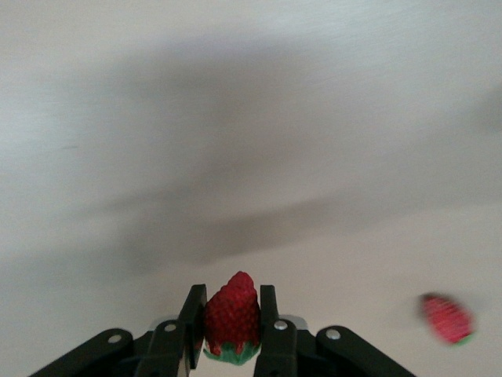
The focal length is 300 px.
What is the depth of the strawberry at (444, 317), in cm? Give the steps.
Actual size ≈ 3.0 cm
Opposite edges: (433, 329), (459, 303)
Apparent size = √((459 - 433)² + (329 - 303)²) = 37 px
Distance from the camera = focal length · actual size / apparent size = 300 · 3.0 / 37 = 24.3 cm
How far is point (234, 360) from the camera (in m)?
0.134
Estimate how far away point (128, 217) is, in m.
0.233
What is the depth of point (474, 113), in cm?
18.4
